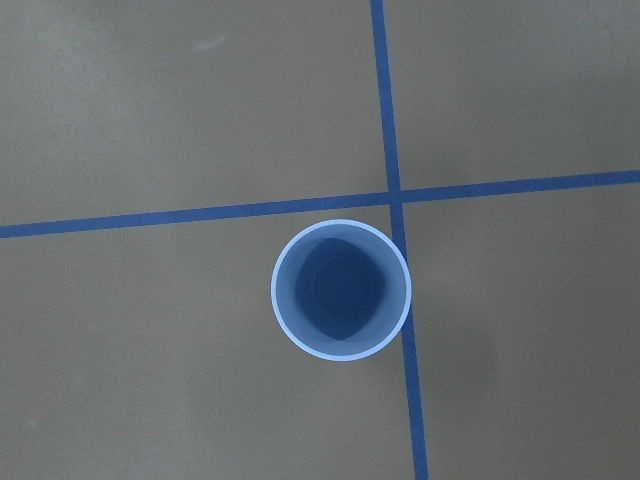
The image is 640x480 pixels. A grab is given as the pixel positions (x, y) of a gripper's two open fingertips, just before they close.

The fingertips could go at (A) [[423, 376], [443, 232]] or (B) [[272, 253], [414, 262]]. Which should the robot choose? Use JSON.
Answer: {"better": "B", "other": "misses"}

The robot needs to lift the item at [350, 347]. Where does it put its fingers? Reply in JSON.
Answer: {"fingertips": [[274, 262], [412, 305]]}

